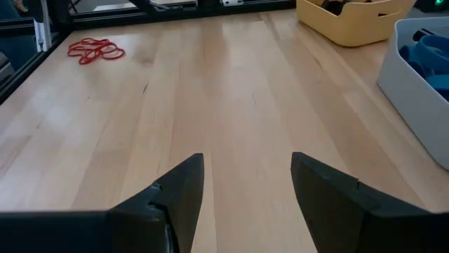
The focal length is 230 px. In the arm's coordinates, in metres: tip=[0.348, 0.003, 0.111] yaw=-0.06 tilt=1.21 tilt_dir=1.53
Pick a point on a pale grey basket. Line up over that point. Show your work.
Pale grey basket: pixel (421, 105)
Going straight down, the gripper lands: below the image
Gap right in the image ≈ 0.197 m
Gap up in the image ≈ 0.128 m
Image right, in the arm's axes = (cos(yaw), sin(yaw)) = (cos(-0.06), sin(-0.06)) = (0.998, -0.060)
Image up, in the arm's axes = (-sin(yaw), cos(yaw)) = (0.060, 0.998)
Move = gap right × image right + gap up × image up = 0.197 × (0.998, -0.060) + 0.128 × (0.060, 0.998) = (0.204, 0.116) m
New position = tip + move = (0.348, 0.003) + (0.204, 0.116) = (0.552, 0.119) m
Length of the move = √(0.204² + 0.116²) = 0.235 m
Already lined up (within 0.02 m)? 0.235 ≥ 0.02, so no
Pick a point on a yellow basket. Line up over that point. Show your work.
Yellow basket: pixel (358, 28)
Going straight down, the gripper lands: below the image
Gap right in the image ≈ 0.210 m
Gap up in the image ≈ 0.325 m
Image right, in the arm's axes = (cos(yaw), sin(yaw)) = (cos(-0.06), sin(-0.06)) = (0.998, -0.060)
Image up, in the arm's axes = (-sin(yaw), cos(yaw)) = (0.060, 0.998)
Move = gap right × image right + gap up × image up = 0.210 × (0.998, -0.060) + 0.325 × (0.060, 0.998) = (0.229, 0.312) m
New position = tip + move = (0.348, 0.003) + (0.229, 0.312) = (0.577, 0.315) m
Length of the move = √(0.229² + 0.312²) = 0.387 m
Already lined up (within 0.02 m)? 0.387 ≥ 0.02, so no
